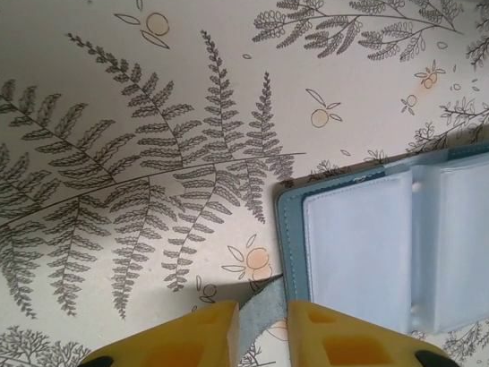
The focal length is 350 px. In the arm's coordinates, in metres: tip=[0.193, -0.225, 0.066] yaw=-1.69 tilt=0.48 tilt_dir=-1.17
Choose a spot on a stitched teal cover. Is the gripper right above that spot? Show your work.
Stitched teal cover: at (288, 201)
Where the gripper would land: (207, 245)
Error right in the image ≈ 0.034 m
Error up in the image ≈ 0.016 m
Image right, in the arm's axes = (cos(yaw), sin(yaw)) = (cos(-1.69), sin(-1.69)) = (-0.119, -0.993)
Image up, in the arm's axes = (-sin(yaw), cos(yaw)) = (0.993, -0.119)
Move = error right * image right + error up * image up = 0.034 * (-0.119, -0.993) + 0.016 * (0.993, -0.119) = (0.012, -0.036) m
New position = tip + move = (0.193, -0.225) + (0.012, -0.036) = (0.205, -0.261) m
Length of the move = sqrt(0.012^2 + (-0.036)^2) = 0.038 m
Lined up (within 0.02 m)? 0.038 >= 0.02, so no
